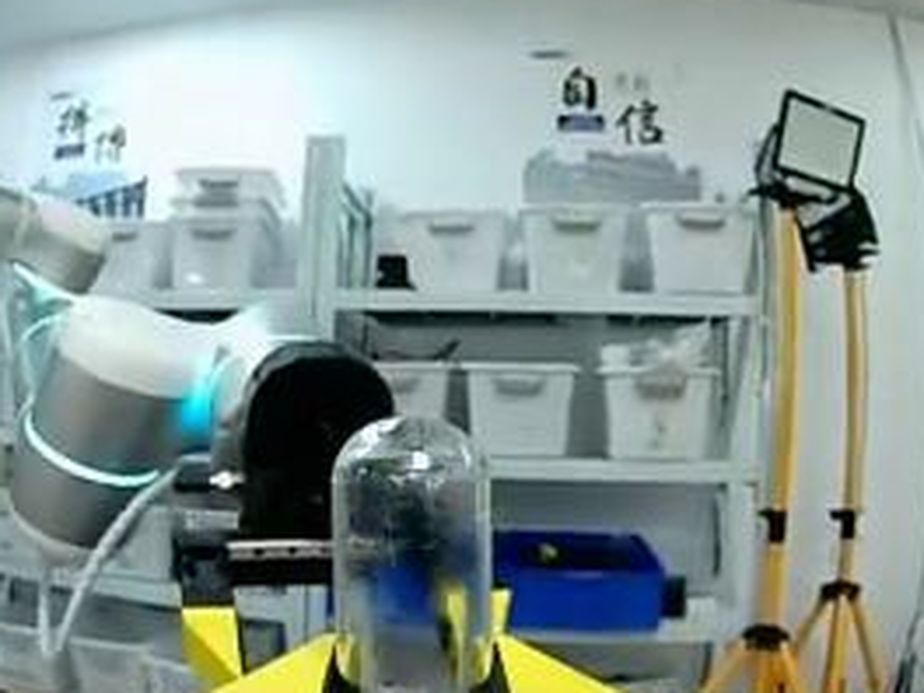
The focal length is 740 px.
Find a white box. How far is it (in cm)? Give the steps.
Location: (519, 400)
Edges: (470, 409), (568, 409)
Size in pixels = 568 - 470 = 98 px
Actual size: about 24.5 cm
Depth = focal length * actual size / size in pixels = 740 * 24.5 / 98 = 185.0 cm
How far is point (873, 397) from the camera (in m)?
2.143
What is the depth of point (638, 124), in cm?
233.3
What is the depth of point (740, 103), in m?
2.281
